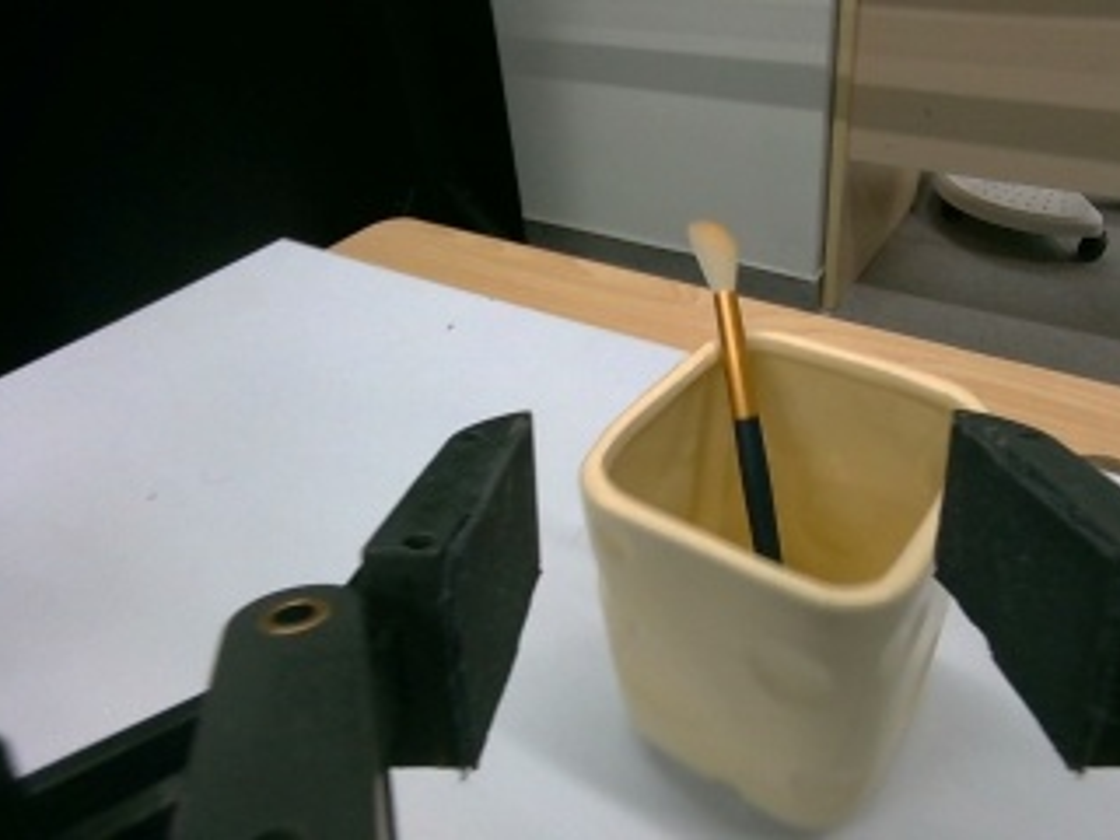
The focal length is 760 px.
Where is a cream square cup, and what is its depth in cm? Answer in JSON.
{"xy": [771, 656], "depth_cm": 15.8}
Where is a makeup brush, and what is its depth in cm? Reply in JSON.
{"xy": [761, 495], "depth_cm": 20.7}
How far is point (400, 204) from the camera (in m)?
1.486
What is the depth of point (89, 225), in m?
0.998
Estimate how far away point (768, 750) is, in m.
0.183
